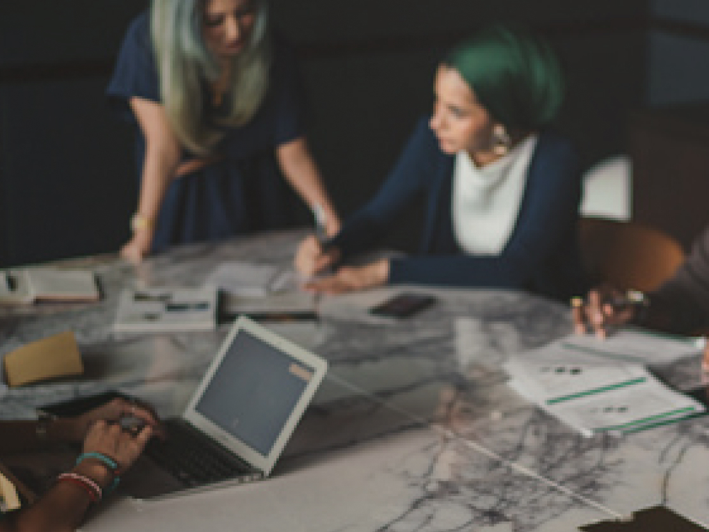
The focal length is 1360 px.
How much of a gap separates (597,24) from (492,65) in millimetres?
2506

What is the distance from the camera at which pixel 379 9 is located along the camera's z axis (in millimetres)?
5091

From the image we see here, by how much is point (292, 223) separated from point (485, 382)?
62.7 inches

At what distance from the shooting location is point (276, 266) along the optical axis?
131 inches

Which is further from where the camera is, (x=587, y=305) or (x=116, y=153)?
(x=116, y=153)

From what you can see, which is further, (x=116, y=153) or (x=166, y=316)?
(x=116, y=153)

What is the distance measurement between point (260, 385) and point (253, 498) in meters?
0.26

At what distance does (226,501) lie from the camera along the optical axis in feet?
6.77

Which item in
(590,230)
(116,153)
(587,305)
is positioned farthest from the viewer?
(116,153)

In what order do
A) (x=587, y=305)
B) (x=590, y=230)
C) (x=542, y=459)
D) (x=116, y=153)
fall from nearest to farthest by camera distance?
(x=542, y=459) → (x=587, y=305) → (x=590, y=230) → (x=116, y=153)

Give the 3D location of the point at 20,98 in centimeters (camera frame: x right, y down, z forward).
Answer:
(-106, -53, 432)

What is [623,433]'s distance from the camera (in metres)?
2.32

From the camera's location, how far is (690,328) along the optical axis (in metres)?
3.04

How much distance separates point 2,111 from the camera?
4.28 meters

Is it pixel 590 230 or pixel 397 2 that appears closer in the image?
pixel 590 230

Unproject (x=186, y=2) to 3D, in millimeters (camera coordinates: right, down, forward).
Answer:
(-437, -685, 3540)

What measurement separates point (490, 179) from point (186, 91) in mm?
837

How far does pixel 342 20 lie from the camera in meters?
5.01

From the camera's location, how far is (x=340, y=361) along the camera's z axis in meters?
2.70

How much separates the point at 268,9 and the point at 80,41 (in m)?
0.69

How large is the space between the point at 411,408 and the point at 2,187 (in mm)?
2314

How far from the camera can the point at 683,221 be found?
4.77 metres

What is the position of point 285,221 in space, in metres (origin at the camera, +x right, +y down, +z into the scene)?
(-0.20, -0.13, 4.03)
